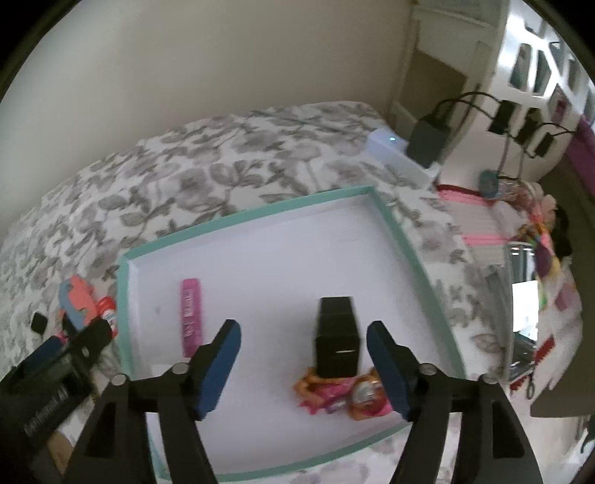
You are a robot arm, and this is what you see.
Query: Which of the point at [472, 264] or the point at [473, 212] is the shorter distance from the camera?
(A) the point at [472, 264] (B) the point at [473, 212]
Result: A
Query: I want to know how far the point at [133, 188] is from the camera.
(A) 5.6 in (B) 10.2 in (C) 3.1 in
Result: B
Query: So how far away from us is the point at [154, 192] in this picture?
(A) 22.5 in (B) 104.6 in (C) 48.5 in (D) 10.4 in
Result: D
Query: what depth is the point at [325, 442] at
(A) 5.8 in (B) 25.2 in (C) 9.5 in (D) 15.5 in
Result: A
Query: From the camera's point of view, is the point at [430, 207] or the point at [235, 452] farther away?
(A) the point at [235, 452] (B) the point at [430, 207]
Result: B
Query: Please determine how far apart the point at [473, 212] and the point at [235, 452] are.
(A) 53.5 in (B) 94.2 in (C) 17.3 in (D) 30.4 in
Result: C
